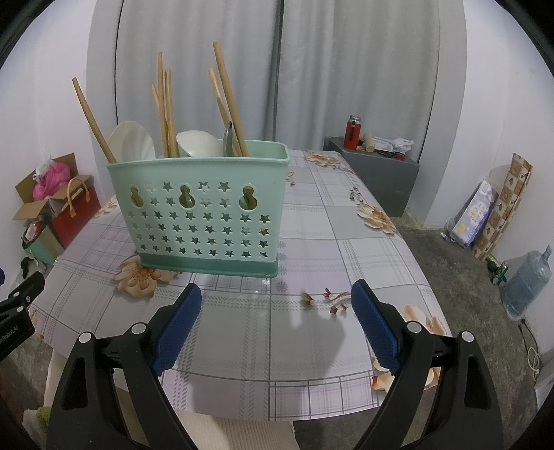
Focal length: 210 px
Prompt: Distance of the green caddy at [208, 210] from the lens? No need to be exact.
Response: Somewhere near 20 centimeters.

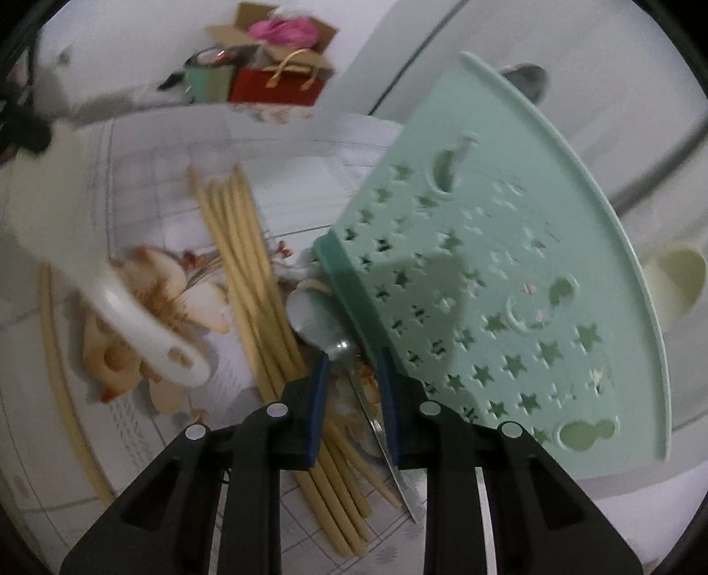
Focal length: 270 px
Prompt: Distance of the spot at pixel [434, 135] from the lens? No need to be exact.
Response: Somewhere near 9 centimeters.

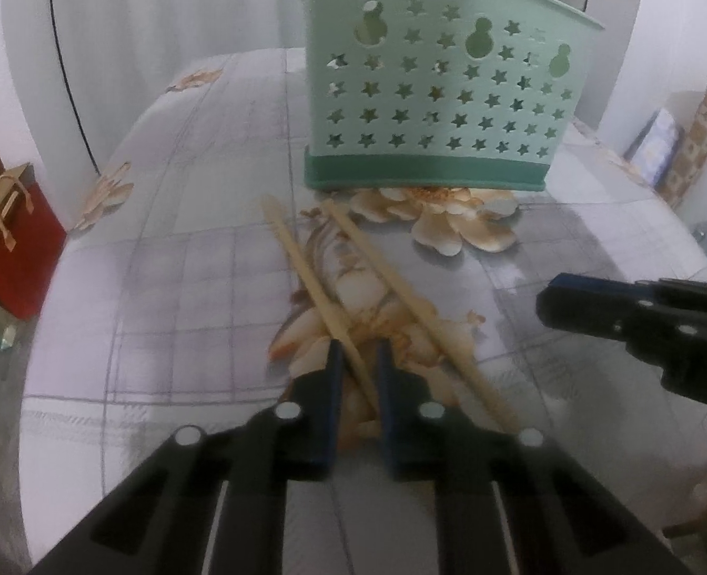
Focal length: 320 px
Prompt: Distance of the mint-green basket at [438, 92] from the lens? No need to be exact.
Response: Somewhere near 15 centimeters.

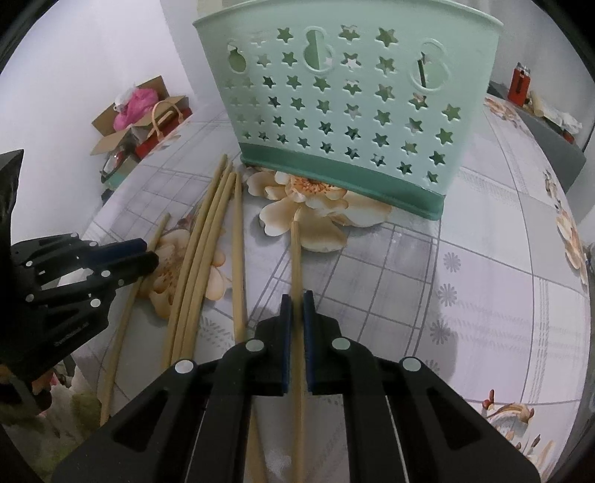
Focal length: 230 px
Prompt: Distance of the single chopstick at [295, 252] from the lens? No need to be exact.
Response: Somewhere near 15 centimeters.

